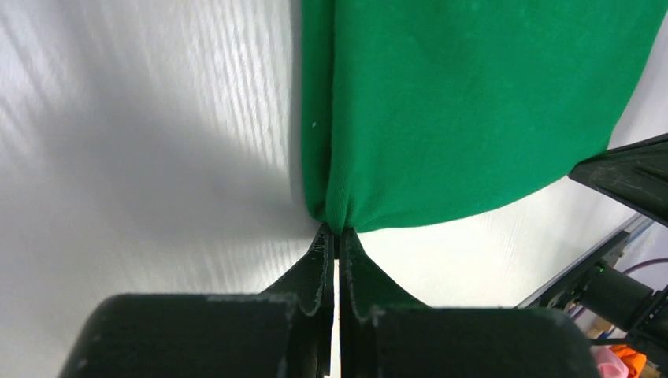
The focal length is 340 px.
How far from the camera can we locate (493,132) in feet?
0.57

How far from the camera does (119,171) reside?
97 mm

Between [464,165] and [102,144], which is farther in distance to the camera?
[464,165]

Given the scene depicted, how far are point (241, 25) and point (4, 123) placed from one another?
0.06 m

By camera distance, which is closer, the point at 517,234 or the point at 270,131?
the point at 270,131

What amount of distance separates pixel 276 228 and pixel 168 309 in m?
0.10

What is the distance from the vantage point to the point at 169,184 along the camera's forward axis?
0.349ft

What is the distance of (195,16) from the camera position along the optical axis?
9.1cm

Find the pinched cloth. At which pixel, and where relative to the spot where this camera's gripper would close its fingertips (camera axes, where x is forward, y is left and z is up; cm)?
(335, 216), offset (-1.2, 0.1, 0.7)

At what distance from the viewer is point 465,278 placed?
0.26 metres

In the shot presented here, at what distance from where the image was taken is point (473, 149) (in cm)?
17.2

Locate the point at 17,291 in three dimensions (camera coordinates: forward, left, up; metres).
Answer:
(0.096, 0.092, -0.028)

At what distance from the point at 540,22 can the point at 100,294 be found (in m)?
0.21

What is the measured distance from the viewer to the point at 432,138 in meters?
0.15

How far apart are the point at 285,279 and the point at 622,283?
0.49 metres

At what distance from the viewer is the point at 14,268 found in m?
0.09

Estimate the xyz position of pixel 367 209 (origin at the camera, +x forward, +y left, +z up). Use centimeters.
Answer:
(14.9, -1.2, -0.8)

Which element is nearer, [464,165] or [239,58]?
[239,58]
